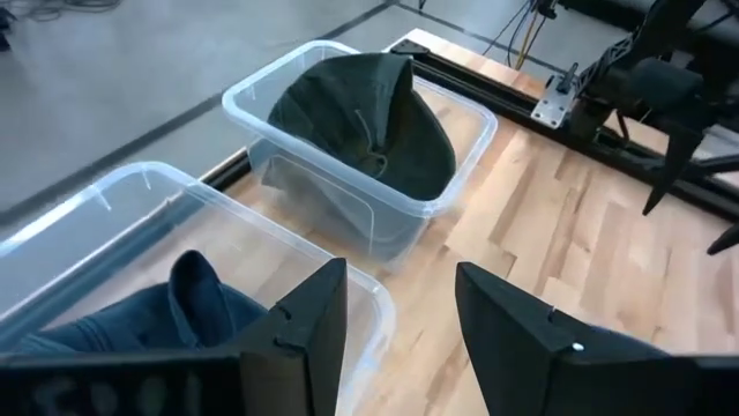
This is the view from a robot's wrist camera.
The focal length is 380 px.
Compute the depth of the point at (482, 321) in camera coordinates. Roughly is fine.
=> Approximately 88 mm.
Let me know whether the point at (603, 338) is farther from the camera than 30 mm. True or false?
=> True.
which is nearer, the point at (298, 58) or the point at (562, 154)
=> The point at (298, 58).
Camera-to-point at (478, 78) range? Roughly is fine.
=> Approximately 764 mm.
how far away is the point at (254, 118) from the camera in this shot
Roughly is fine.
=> Approximately 419 mm.
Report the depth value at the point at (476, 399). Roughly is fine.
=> Approximately 379 mm.
